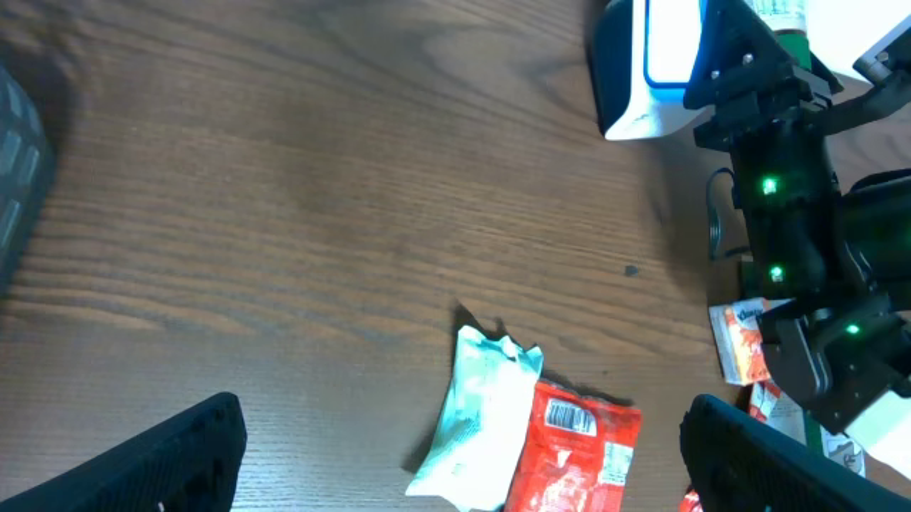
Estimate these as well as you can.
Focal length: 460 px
fingertip-to-scanner at (648,64) lateral offset: 157 mm to the right.
the scanner at (648,64) vertical offset from gripper line, end-effector frame: 47 mm up.
